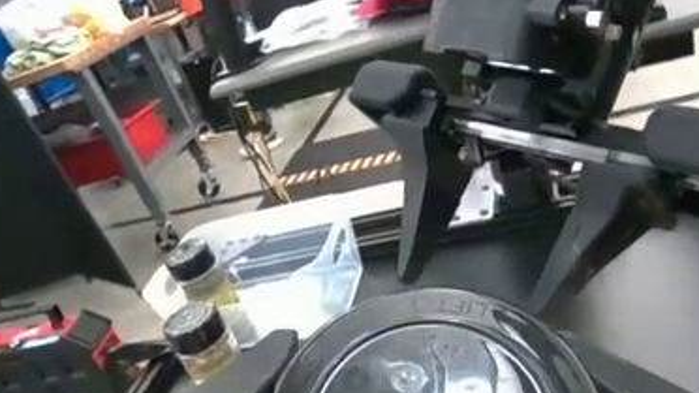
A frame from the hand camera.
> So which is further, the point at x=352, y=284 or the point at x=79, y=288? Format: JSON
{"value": "point at x=79, y=288"}
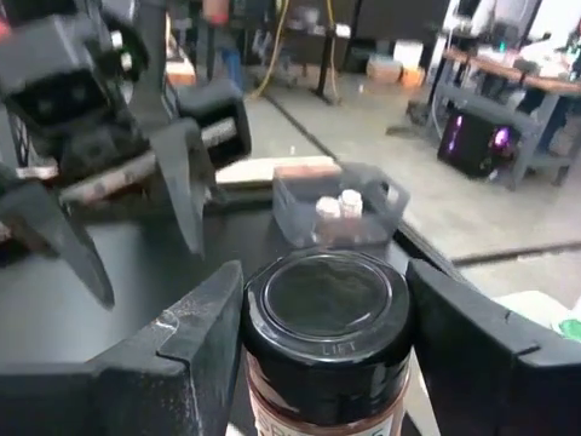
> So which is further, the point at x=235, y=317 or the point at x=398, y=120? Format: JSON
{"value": "point at x=398, y=120"}
